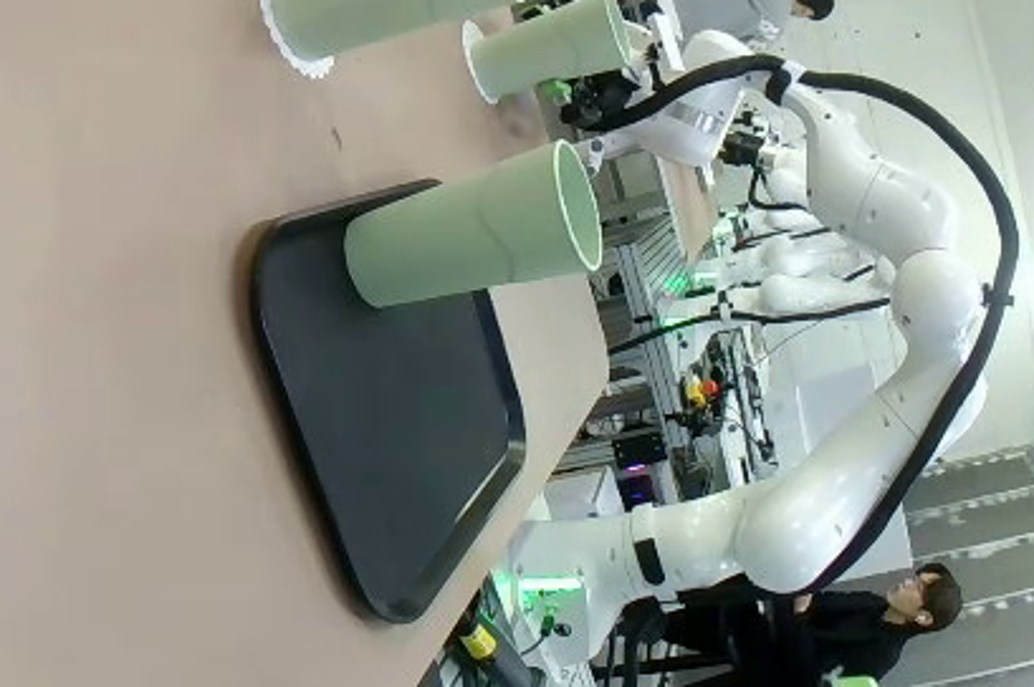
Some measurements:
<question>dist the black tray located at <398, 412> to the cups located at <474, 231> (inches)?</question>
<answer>About 5.8 in.</answer>
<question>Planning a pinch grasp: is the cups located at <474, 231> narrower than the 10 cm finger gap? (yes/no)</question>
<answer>yes</answer>
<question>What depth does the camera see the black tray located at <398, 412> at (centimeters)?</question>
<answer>63.1 cm, roughly.</answer>
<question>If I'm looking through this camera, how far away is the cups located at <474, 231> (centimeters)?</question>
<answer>Approximately 56.1 cm.</answer>
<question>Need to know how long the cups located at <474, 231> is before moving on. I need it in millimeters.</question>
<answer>I'd say 171 mm.</answer>
